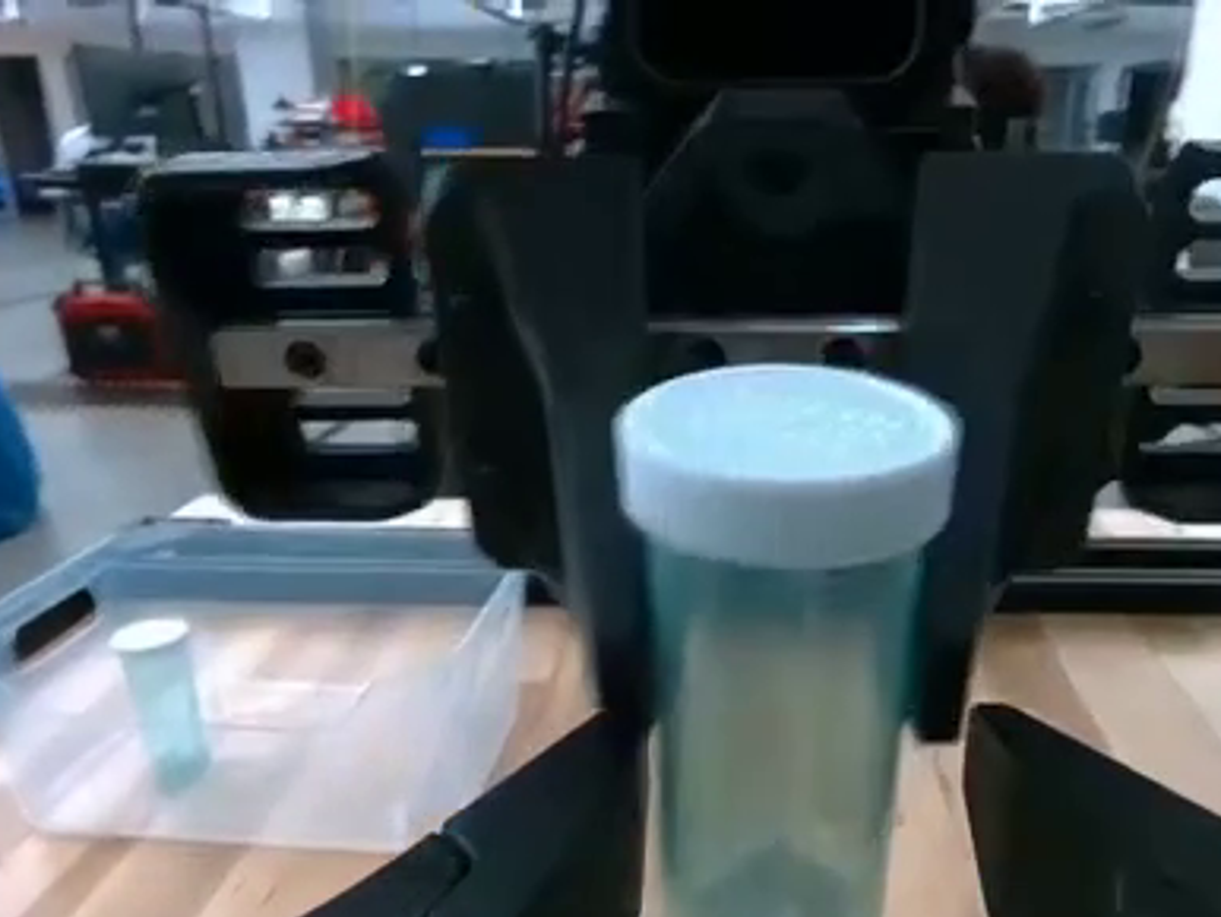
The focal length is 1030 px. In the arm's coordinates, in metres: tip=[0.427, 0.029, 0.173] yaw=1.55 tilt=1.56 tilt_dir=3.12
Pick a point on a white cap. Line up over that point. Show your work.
White cap: at (789, 469)
Spot straight below the gripper: (825, 755)
Error right in the image: about -0.006 m
Error up in the image: about -0.018 m, ignoring height (the point only appears above the landing spot because of the viewpoint)
Image right, in the arm's axes = (cos(yaw), sin(yaw)) = (cos(1.55), sin(1.55)) = (0.021, 1.000)
Image up, in the arm's axes = (-sin(yaw), cos(yaw)) = (-1.000, 0.021)
Move = error right * image right + error up * image up = -0.006 * (0.021, 1.000) + (-0.018) * (-1.000, 0.021) = (0.018, -0.006) m
Target = tip + move = (0.427, 0.029) + (0.018, -0.006) = (0.445, 0.023) m
Length of the move = sqrt(0.018^2 + (-0.006)^2) = 0.019 m
Lined up to begin with (within 0.02 m)? 0.019 < 0.02, so yes
